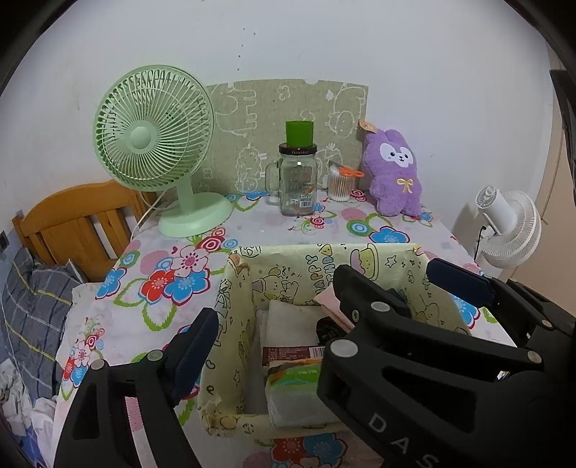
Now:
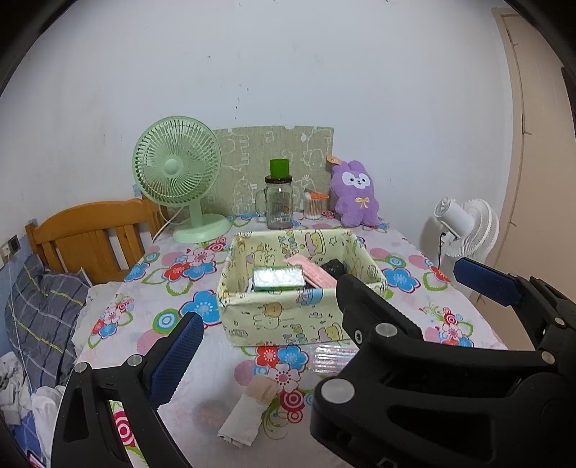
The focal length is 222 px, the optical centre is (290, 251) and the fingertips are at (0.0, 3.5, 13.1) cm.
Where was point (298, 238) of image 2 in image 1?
[339, 257]
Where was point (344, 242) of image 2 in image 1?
[405, 263]
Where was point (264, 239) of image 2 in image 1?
[281, 259]
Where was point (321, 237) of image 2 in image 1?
[375, 255]
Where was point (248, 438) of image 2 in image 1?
out of view
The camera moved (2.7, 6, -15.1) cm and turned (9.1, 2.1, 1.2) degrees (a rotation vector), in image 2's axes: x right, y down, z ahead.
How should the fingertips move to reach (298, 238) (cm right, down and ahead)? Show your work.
Same point in image 1: (339, 257)
Lens distortion: small
Without the rotation = (339, 257) rotated by (-9.1, -2.1, -1.2) degrees = (332, 292)
Shift in y = 292 − 238 = 54 px
Pixels from centre = 292 − 251 = 41 px
Depth = (focal length × move down − pixels from centre × move ahead) ÷ shift = (222 × 6 − 41 × (-15.1)) ÷ 54 = (1332 − (-619.1)) ÷ 54 = 1951.1 ÷ 54 = 36.1 cm
Right of the camera = (x − centre x) × depth ÷ focal length = (298 − 290) × 36.1 ÷ 222 = 1.3 cm
Down from the camera = (y − centre y) × depth ÷ focal length = (238 − 251) × 36.1 ÷ 222 = -2.1 cm
Offset = (right, down, depth) − fingertips = (1.3, -2.1, 36.1) − (0.0, 3.5, 13.1) = (1.3, -5.6, 23.0) cm
Between the fingers? no
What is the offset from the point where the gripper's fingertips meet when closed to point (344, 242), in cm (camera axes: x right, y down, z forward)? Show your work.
Same point in image 1: (405, 263)
Lens distortion: too large to triangulate
Estimated depth ≈ 36.8 cm
Right of the camera = (x − centre x) × depth ÷ focal length = (344 − 290) × 36.8 ÷ 222 = 9.0 cm
Down from the camera = (y − centre y) × depth ÷ focal length = (242 − 251) × 36.8 ÷ 222 = -1.5 cm
Offset = (right, down, depth) − fingertips = (9.0, -1.5, 36.8) − (0.0, 3.5, 13.1) = (9.0, -5.0, 23.7) cm
Between the fingers? no
